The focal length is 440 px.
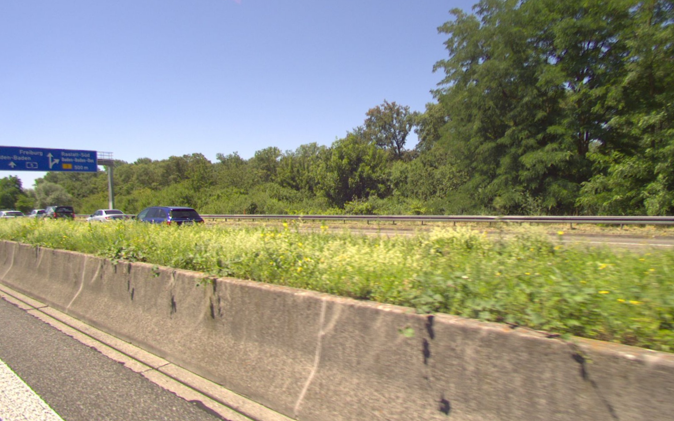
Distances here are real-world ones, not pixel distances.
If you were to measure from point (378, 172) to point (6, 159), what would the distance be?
43973mm

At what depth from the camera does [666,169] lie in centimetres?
1946

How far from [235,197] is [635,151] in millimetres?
34237

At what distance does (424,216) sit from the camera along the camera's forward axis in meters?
28.0

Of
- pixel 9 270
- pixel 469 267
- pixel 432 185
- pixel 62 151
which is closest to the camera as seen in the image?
pixel 469 267

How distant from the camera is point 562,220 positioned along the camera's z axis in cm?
1989

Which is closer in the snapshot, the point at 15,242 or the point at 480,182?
the point at 15,242

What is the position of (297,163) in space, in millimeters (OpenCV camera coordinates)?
(-4796, -5592, 53427)

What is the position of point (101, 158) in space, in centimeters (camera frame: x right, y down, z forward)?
(-3152, -681, 5909)

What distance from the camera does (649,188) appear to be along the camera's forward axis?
18943 mm

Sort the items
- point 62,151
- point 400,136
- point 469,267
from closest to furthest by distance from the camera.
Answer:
1. point 469,267
2. point 62,151
3. point 400,136

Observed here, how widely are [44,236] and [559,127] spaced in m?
22.7

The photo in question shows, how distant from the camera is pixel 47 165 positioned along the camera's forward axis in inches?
2108

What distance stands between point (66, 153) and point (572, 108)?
5620 centimetres

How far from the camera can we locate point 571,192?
21829 mm

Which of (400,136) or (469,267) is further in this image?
(400,136)

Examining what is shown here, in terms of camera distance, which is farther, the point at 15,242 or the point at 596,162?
the point at 596,162

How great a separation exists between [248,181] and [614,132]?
42.0 meters

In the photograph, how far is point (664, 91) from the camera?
22254mm

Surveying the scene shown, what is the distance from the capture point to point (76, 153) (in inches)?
2197

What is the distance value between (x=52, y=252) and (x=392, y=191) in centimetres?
2929

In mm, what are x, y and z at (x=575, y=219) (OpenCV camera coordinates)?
(10647, 379, 19513)

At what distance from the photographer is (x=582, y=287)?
272 centimetres
